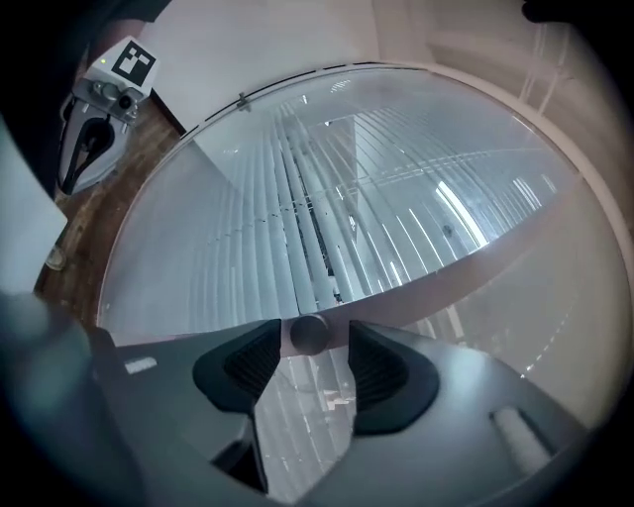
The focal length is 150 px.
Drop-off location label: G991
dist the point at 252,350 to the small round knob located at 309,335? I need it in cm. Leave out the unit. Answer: 4.9
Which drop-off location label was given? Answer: The drop-off location label is G991.
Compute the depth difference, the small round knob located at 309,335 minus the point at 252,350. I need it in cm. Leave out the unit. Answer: 3.9
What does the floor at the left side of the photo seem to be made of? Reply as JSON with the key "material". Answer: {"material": "wood"}
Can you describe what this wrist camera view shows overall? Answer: A gripper with two dark ridged fingertips reaches toward a large, shiny, rounded surface that reflects what look like window blinds. At the upper left, another gripper-like device carrying a black-and-white square marker is visible above a brown wooden floor. The walls around it are pale.
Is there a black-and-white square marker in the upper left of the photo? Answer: Yes, a black-and-white square marker is attached to the device in the upper left.
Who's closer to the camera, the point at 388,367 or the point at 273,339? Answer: point at 388,367
